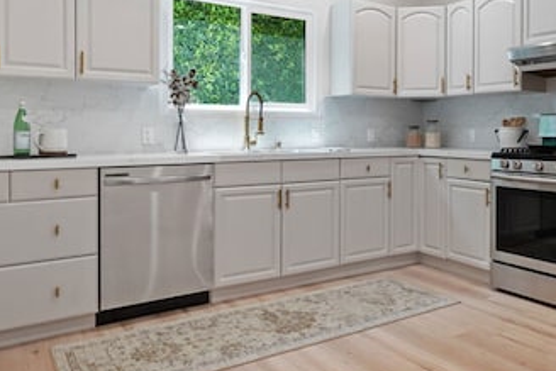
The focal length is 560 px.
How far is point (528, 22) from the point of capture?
145 inches

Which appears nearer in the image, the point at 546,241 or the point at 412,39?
the point at 546,241

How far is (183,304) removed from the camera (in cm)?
365

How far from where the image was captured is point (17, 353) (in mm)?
3058

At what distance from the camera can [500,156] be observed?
11.8 feet

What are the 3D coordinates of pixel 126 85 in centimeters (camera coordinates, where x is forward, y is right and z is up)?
(382, -97, 66)

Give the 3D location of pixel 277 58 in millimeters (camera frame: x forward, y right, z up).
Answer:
(4517, 2, 1030)

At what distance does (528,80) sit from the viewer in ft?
12.5

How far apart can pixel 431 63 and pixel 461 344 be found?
245 centimetres

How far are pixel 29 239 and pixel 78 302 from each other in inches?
16.8

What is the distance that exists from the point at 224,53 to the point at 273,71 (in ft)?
1.42

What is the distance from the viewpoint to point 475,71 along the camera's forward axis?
4.12 meters

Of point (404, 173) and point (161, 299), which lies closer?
point (161, 299)

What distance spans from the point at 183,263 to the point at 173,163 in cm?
60

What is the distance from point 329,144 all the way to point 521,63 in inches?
69.2

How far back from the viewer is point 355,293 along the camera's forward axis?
3.75m

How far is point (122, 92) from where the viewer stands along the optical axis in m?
3.84

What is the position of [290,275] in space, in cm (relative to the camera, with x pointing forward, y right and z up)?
(393, 10, -60)

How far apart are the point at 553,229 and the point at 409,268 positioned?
1.36 metres

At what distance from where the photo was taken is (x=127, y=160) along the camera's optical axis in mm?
3285

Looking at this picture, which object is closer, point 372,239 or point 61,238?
point 61,238
